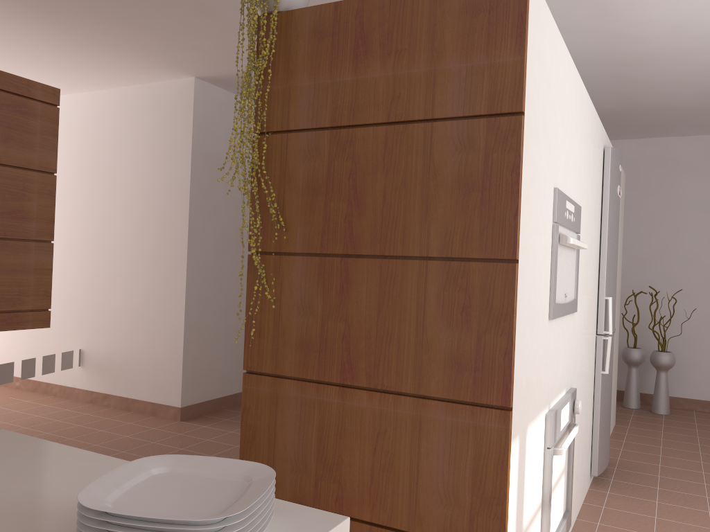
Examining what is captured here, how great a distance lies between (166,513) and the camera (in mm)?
749

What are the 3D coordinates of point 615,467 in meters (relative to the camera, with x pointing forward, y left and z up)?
(3.78, -1.60, -1.24)

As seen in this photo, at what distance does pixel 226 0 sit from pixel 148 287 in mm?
2308

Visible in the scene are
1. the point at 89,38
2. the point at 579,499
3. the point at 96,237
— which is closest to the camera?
the point at 579,499

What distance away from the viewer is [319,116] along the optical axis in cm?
195

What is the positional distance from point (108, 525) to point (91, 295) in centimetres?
455

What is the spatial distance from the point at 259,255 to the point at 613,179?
2.35 metres

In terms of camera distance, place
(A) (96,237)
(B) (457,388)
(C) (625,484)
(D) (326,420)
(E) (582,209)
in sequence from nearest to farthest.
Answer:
(B) (457,388), (D) (326,420), (E) (582,209), (C) (625,484), (A) (96,237)

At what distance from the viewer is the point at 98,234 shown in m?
4.88

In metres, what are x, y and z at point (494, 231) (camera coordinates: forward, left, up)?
(1.68, -0.38, 0.10)

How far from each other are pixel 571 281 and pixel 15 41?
3.62m

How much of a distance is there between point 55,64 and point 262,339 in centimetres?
333

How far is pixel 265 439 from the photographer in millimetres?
2021

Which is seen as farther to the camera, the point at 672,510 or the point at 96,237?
the point at 96,237

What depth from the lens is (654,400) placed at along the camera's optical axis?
5.37 metres

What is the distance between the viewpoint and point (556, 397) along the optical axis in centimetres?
231

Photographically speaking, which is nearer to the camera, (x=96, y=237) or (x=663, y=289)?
(x=96, y=237)

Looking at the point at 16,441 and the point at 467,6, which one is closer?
the point at 16,441

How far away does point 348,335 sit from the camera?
189cm

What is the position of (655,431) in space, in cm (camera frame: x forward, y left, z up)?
(473, -231, -127)

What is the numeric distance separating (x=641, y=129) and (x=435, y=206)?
4.47 meters

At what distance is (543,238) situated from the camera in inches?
78.0

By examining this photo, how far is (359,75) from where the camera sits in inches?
74.4
